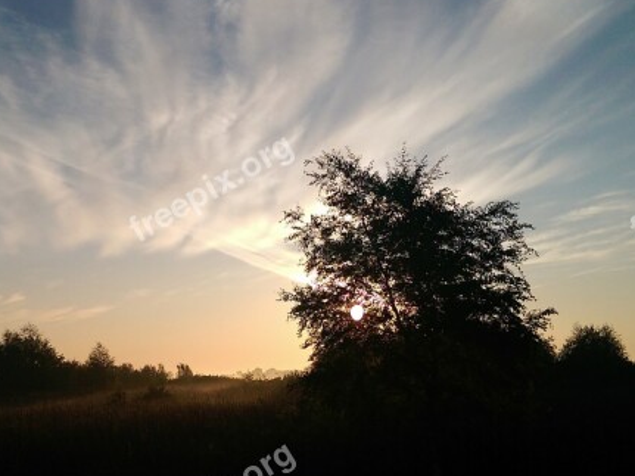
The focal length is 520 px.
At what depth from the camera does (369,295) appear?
16944 millimetres

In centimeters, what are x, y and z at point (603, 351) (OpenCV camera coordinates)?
(2757, 1114, 5451)

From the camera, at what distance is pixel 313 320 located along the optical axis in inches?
658

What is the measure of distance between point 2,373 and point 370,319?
54.4 meters

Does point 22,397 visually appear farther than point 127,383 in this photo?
No

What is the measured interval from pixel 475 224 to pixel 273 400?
53.8 ft

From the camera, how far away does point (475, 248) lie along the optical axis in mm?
17691

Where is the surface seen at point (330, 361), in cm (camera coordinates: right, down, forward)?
(36, 388, 1631)

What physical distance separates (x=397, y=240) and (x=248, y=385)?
37.8 meters

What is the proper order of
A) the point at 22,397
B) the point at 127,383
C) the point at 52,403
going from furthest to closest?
the point at 127,383 → the point at 22,397 → the point at 52,403

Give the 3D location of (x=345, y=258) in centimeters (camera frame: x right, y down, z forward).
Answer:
(84, 68, 1706)

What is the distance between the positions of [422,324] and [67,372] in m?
57.7

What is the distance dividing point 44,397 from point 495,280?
4306cm

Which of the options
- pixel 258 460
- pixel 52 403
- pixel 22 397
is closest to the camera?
pixel 258 460

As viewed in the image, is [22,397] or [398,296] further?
[22,397]

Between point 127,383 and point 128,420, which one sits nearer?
point 128,420

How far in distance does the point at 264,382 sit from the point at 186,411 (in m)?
32.2

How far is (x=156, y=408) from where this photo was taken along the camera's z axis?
24193 mm

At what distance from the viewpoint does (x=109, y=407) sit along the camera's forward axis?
2475 centimetres

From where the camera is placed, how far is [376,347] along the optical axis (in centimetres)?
1630

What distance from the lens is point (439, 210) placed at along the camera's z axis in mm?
17827

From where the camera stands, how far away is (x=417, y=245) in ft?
56.3

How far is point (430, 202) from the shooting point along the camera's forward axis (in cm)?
1787
